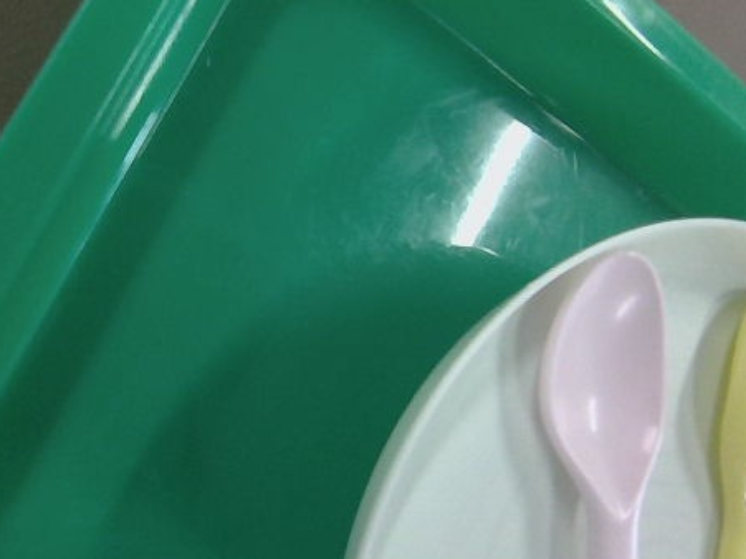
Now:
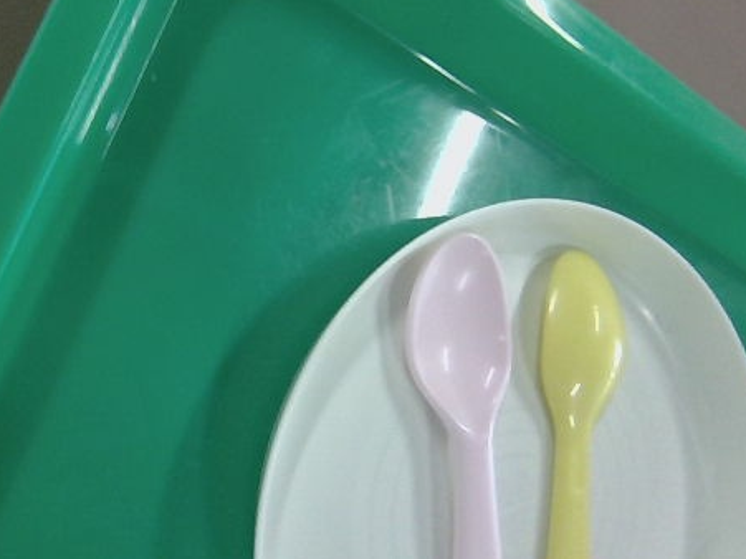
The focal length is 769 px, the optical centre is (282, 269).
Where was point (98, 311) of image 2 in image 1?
[125, 315]
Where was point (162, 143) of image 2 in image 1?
[211, 136]
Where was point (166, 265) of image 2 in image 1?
[203, 270]
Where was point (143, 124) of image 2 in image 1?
[192, 114]
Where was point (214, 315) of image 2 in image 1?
[251, 330]
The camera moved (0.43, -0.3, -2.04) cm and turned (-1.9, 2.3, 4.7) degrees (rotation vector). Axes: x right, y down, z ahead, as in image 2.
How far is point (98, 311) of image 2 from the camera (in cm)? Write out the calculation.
Same point in image 1: (125, 315)
Lens distortion: small
Corrected for the turn = (125, 315) rotated by (1.9, -2.3, -4.7) degrees = (96, 304)
Shift in y = 304 - 311 = -7 px, too small to triangulate
Depth ≈ 19.3 cm
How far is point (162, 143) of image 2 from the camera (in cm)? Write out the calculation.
Same point in image 1: (211, 136)
Lens distortion: small
Corrected for the turn = (211, 136) rotated by (1.9, -2.3, -4.7) degrees = (167, 117)
Shift in y = 117 - 143 = -26 px
Pixels from centre = 117 - 269 = -152 px
Depth = (focal length * move down - pixels from centre * move ahead) / shift = (769 * (-0.3) - (-152) * (-2.04)) / (-26) = (-230.7 - 310.08) / (-26) = -540.78 / (-26) = 20.8 cm
